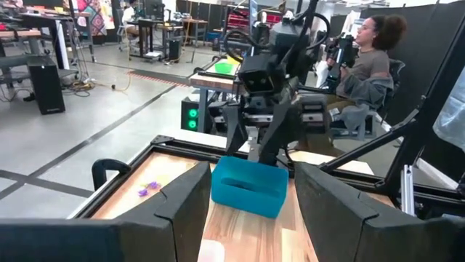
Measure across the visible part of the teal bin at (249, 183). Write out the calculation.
Real size ≈ 13.2 cm
Edges: (242, 210), (254, 162)
Apparent size = sqrt((254 - 242)^2 + (210 - 162)^2) = 49 px
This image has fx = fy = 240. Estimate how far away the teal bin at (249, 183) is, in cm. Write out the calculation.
Distance from the camera = focal length * real size / apparent size = 240 * 13.2 / 49 = 64.7 cm
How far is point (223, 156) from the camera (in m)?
0.647
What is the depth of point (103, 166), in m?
0.605
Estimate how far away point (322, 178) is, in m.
0.085
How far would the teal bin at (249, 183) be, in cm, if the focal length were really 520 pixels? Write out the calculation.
Distance from the camera = focal length * real size / apparent size = 520 * 13.2 / 49 = 140.1 cm
